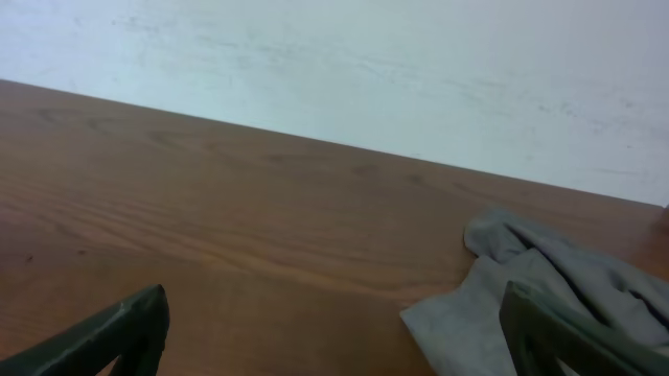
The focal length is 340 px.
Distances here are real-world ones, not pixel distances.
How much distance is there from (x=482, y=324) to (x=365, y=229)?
16.0 cm

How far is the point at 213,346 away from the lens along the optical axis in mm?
254

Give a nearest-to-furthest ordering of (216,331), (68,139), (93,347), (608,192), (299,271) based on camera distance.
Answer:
(93,347)
(216,331)
(299,271)
(68,139)
(608,192)

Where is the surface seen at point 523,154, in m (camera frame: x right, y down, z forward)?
(0.323, -0.055, 0.567)

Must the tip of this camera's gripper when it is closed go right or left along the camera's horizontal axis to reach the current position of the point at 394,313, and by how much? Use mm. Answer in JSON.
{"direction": "right", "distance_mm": 57}

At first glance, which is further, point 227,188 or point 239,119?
point 239,119

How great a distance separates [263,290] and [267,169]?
0.222m

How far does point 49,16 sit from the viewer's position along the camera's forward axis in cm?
56.9

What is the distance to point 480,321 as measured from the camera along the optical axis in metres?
0.296

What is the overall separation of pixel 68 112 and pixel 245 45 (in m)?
0.314

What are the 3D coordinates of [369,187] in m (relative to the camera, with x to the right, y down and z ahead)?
(0.055, 0.001, 0.493)

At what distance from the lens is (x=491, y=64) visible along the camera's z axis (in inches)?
19.94

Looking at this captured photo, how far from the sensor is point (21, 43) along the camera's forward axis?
23.59 inches

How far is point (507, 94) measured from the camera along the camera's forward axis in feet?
1.721

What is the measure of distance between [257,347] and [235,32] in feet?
1.547

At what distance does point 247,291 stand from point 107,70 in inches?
21.03

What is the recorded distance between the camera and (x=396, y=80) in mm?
537

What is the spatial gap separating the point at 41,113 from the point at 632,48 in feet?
2.942

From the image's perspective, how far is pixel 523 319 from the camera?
8.3 centimetres

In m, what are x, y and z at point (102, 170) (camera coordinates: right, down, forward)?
(-0.291, -0.020, 0.428)

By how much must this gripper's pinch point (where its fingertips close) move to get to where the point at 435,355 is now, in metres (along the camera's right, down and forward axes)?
(0.083, 0.100, 0.175)

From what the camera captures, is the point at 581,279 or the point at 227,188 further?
the point at 227,188

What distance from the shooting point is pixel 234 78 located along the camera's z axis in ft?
1.879

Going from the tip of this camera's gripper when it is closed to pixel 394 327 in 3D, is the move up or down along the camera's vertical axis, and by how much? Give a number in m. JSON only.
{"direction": "down", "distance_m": 0.088}

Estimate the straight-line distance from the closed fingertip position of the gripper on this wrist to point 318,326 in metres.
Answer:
0.206

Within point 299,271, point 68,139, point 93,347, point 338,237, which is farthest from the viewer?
point 68,139

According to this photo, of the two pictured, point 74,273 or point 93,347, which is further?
point 74,273
